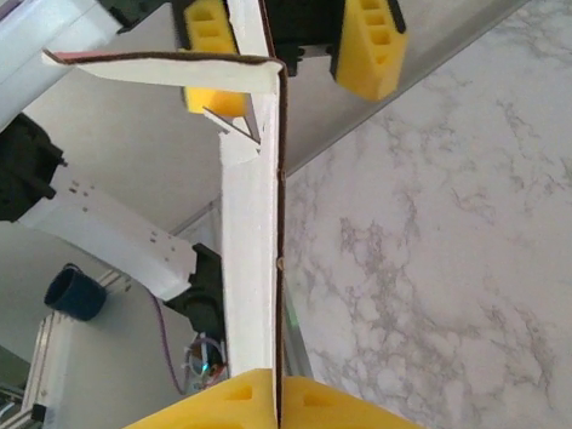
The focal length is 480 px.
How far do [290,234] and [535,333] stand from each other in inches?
14.80

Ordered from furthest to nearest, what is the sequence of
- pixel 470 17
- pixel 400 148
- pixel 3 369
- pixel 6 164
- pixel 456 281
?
pixel 3 369
pixel 470 17
pixel 400 148
pixel 456 281
pixel 6 164

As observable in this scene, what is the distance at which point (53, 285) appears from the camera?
0.92 meters

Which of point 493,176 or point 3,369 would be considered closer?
point 493,176

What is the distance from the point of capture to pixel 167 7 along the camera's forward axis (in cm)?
66.7

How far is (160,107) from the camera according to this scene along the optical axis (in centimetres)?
77.2

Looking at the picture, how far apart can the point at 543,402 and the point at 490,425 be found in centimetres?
5.0

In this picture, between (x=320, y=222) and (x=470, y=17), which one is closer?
(x=320, y=222)

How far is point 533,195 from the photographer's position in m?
0.53

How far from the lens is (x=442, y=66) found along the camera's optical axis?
2.461 feet

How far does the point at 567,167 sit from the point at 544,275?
0.13 metres

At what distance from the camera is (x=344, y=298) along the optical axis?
0.61 m

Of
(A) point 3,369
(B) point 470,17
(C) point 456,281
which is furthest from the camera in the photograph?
(A) point 3,369

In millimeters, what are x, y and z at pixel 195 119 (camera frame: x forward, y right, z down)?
(800, -152, -160)

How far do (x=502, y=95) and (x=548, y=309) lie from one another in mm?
316

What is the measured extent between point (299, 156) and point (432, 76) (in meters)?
0.27

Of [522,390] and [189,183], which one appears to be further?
[189,183]

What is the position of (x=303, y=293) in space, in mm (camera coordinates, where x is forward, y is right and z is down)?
(654, 24, 108)

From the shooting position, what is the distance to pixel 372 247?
62.7cm

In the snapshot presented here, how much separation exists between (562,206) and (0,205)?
1.846 ft

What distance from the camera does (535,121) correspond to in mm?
589

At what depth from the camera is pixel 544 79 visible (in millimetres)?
616

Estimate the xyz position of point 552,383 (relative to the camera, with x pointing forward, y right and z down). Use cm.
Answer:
(42.1, 23.4, 14.9)
